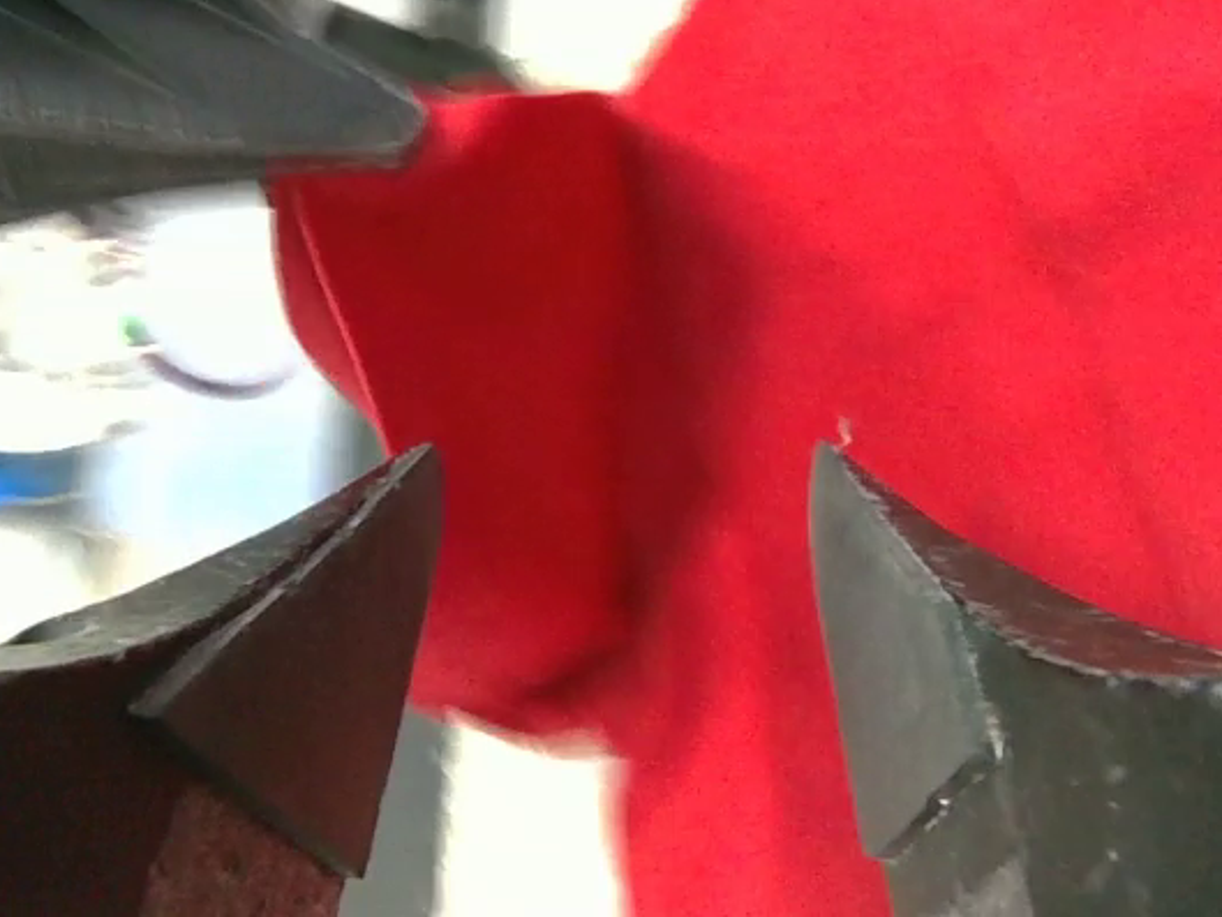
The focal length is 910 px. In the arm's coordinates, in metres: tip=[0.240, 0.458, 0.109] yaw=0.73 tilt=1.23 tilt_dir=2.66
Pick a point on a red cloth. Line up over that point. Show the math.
Red cloth: pixel (987, 183)
Where the gripper would land: (902, 493)
Offset right in the picture ≈ 0.027 m
Offset up in the picture ≈ 0.066 m
Picture right, in the arm's axes = (cos(yaw), sin(yaw)) = (cos(0.73), sin(0.73)) = (0.745, 0.667)
Picture up, in the arm's axes = (-sin(yaw), cos(yaw)) = (-0.667, 0.745)
Move = offset right * picture right + offset up * picture up = 0.027 * (0.745, 0.667) + 0.066 * (-0.667, 0.745) = (-0.024, 0.067) m
Goal = tip + move = (0.240, 0.458) + (-0.024, 0.067) = (0.216, 0.525) m
Distance to move = sqrt((-0.024)^2 + 0.067^2) = 0.071 m
Lined up already (within 0.02 m)? 0.071 >= 0.02, so no
